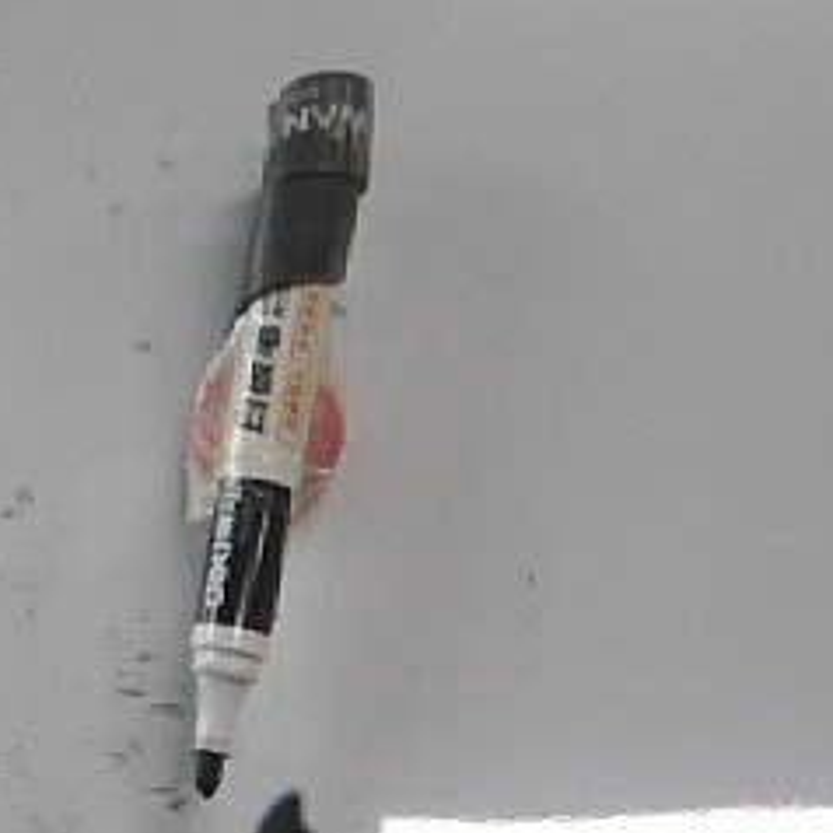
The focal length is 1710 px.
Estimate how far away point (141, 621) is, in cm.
34.0
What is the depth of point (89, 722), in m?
0.337
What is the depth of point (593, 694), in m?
0.336
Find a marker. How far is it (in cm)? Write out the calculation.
Location: (323, 110)
Edges: (199, 788), (331, 75)
Size in pixels = √((331 - 199)² + (788 - 75)²) = 725 px
True size ≈ 13.8 cm
Depth = focal length × true size / size in pixels = 1710 × 13.8 / 725 = 32.5 cm
